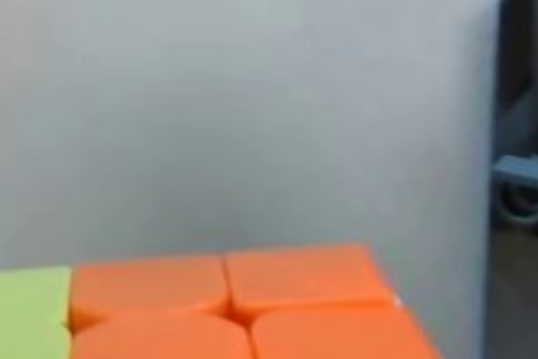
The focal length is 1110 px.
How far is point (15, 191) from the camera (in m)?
0.372
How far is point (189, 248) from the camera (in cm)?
37.0
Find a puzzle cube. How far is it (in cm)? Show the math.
Location: (180, 284)
Edge pixels: (69, 298), (226, 282)
Apparent size = sqrt((226 - 69)^2 + (298 - 282)^2) = 158 px
True size: about 1.7 cm
Distance = focal length * true size / apparent size = 1110 * 1.7 / 158 = 11.9 cm
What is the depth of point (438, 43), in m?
0.404
